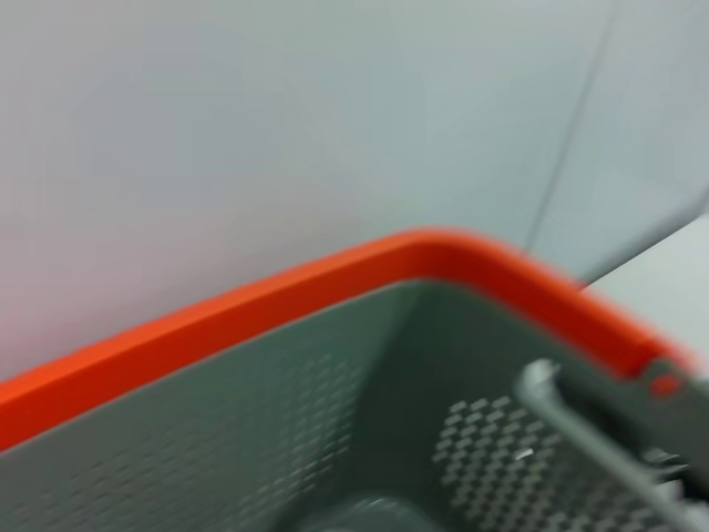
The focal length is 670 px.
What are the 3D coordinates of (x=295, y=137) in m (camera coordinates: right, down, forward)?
(-0.023, -0.058, 0.293)

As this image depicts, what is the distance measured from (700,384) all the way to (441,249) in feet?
0.401

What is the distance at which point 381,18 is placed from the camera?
288 mm

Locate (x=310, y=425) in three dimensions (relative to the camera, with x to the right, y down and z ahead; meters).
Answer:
(-0.019, 0.082, 0.359)

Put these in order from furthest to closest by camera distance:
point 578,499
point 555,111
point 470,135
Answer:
point 555,111, point 470,135, point 578,499

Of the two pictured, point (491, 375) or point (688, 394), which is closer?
point (688, 394)

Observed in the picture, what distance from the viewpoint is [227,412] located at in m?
0.307

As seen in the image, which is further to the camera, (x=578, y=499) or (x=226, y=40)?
(x=578, y=499)

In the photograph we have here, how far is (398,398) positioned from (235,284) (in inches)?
4.66

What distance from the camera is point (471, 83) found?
0.359m

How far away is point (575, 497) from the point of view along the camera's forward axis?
13.00 inches

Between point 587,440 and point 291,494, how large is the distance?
0.165m

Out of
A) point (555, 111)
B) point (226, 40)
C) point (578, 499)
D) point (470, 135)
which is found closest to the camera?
point (226, 40)

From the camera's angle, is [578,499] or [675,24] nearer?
[578,499]

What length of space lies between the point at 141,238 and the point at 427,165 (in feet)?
0.556

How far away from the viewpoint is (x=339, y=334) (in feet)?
1.081

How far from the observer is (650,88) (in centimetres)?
52.0

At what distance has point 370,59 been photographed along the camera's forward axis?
0.298m

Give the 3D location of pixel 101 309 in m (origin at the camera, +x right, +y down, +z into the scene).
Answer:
(-0.099, 0.016, 0.275)

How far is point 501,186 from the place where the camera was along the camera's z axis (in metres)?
0.445

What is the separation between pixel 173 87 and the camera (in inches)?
9.43

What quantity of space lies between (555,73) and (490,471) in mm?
237

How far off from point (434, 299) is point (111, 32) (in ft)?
0.635
